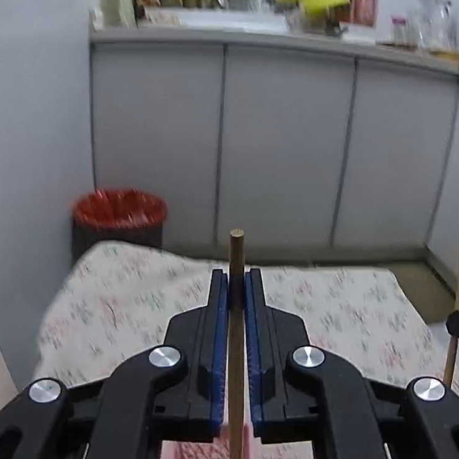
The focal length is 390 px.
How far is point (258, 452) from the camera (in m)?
0.371
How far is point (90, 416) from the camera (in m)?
0.067
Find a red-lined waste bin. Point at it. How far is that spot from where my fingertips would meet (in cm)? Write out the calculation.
Where the fingertips would meet: pixel (235, 287), depth: about 13.1 cm
Red-lined waste bin: pixel (123, 212), depth: about 109.8 cm
Forward = object depth - fingertip depth = 109.8 - 13.1 = 96.7 cm
Right of the fingertips: about -33.3 cm
Down from the fingertips: about 3.9 cm
Straight-line distance = sqrt(forward^2 + right^2 + down^2) = sqrt(96.7^2 + (-33.3)^2 + 3.9^2) = 102.3 cm
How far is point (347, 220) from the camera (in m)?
1.291
